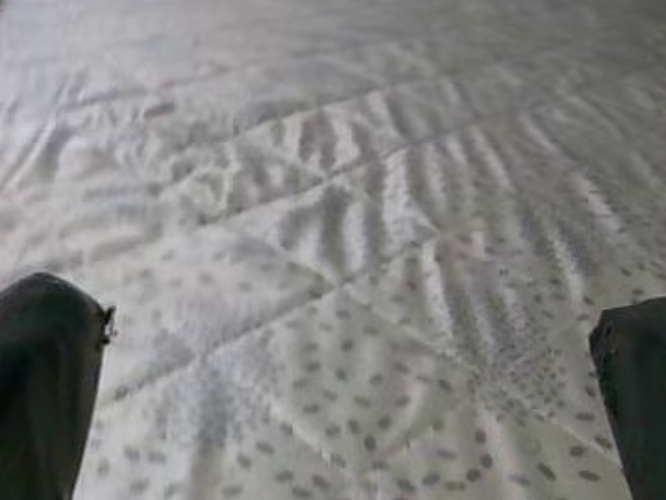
> Which has the lower depth value, the point at (x=100, y=213) or the point at (x=404, y=54)?
A) the point at (x=100, y=213)
B) the point at (x=404, y=54)
A
> I want to know how far the point at (x=259, y=326) is from the camera.
A) 38.5 cm
B) 78.0 cm
A
> The point at (x=258, y=339) — depth?
A) 37.6 cm
B) 20.8 cm
A
> The point at (x=274, y=150) — depth?
A) 26.5 cm
B) 56.5 cm
B
> How far away does the point at (x=234, y=123) sit from the point where this was shot?
A) 19.0 cm
B) 59.6 cm
C) 33.6 cm
D) 10.7 cm
B
> How much distance separates the camera from the point at (x=308, y=241)?
A) 30.1 cm
B) 46.2 cm
B
